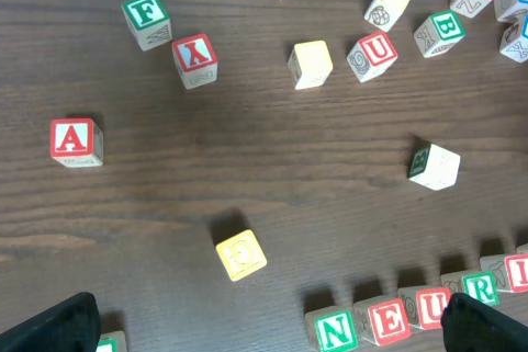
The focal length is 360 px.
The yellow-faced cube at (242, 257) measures 31 mm across.
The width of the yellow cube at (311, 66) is 40 mm.
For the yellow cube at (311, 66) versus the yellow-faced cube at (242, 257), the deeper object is the yellow cube.
